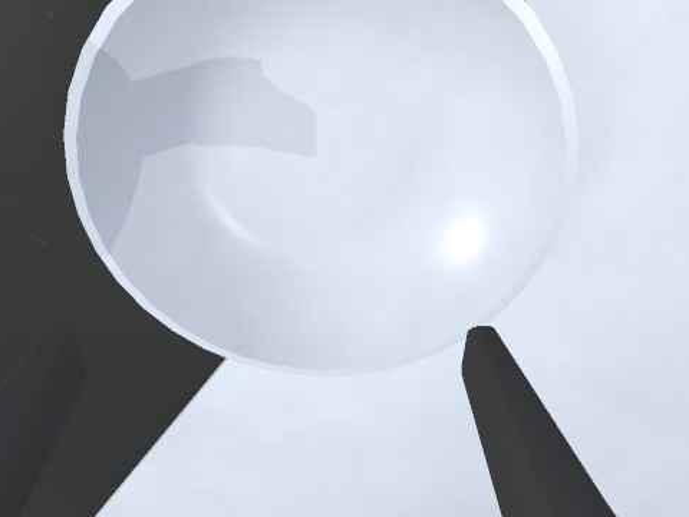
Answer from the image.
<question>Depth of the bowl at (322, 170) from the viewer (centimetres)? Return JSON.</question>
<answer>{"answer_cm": 17.8}</answer>
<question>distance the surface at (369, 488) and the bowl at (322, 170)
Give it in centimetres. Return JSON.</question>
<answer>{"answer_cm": 17.1}</answer>
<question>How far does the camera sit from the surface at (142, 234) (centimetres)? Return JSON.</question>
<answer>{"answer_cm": 17.0}</answer>
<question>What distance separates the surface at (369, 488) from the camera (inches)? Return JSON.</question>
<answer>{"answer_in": 10.9}</answer>
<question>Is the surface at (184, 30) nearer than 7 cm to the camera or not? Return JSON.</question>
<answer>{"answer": false}</answer>
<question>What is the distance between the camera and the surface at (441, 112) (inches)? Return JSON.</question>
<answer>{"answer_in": 6.6}</answer>
